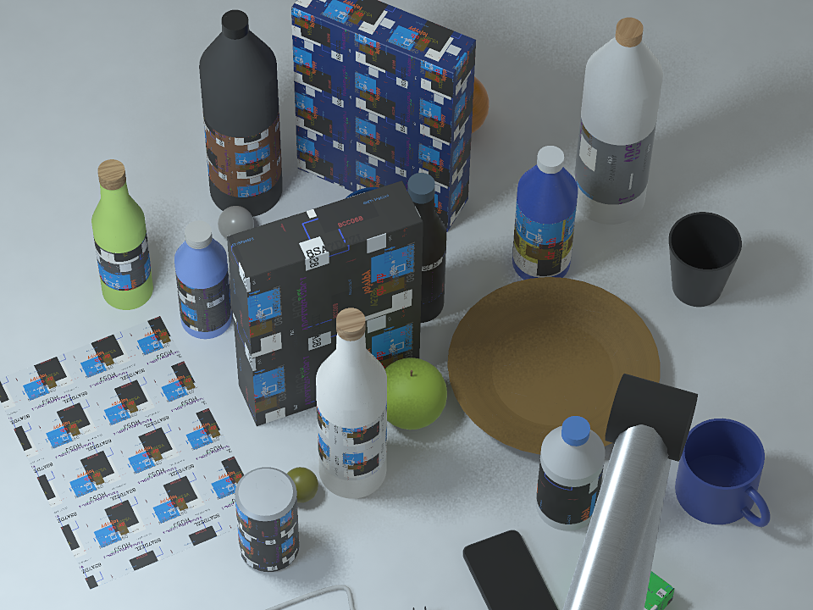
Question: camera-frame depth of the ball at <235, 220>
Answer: 3.08 meters

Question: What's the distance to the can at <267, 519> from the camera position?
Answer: 2.77 meters

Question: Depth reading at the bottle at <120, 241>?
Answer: 2.95 meters

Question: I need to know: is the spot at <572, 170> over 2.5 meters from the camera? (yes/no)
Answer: yes

